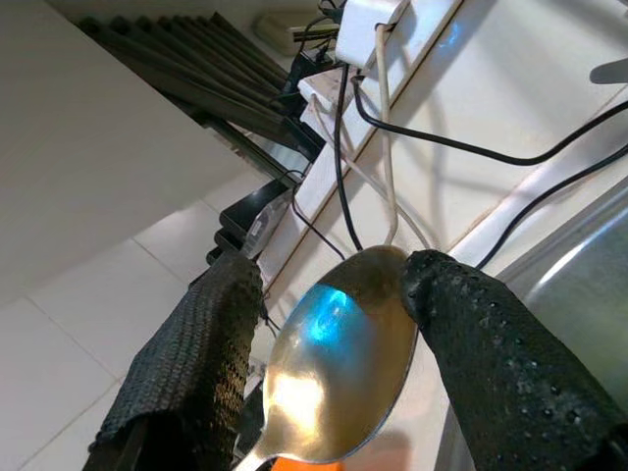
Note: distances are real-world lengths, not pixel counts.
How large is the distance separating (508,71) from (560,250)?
18.3cm

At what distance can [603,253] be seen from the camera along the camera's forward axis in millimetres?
304

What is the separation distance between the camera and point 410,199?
0.486 m

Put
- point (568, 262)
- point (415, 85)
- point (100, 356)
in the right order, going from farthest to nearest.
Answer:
1. point (100, 356)
2. point (415, 85)
3. point (568, 262)

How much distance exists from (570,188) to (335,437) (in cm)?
38.6

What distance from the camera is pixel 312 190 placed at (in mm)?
513

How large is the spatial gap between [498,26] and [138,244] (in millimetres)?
953

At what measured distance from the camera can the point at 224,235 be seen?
28.89 inches

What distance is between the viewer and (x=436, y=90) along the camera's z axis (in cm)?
41.7

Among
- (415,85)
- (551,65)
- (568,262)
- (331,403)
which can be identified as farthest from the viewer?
(415,85)

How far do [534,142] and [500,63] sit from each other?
88 millimetres

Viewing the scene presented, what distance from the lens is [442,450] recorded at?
283 mm

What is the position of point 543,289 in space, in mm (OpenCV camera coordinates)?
(195, 51, 327)

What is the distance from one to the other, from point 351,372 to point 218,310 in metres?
0.049

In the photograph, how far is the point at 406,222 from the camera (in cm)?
49.8

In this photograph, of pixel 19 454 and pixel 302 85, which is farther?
pixel 19 454

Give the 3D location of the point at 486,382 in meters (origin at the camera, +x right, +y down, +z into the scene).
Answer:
(0.030, 0.027, 0.067)

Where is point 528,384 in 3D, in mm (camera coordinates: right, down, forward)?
(33, 24, 60)

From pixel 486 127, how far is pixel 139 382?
1.415ft

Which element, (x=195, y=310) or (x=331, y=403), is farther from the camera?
(x=331, y=403)

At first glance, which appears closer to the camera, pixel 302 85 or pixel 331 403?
pixel 331 403

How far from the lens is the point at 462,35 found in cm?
38.3

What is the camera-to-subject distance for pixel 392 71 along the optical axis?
39.8 centimetres
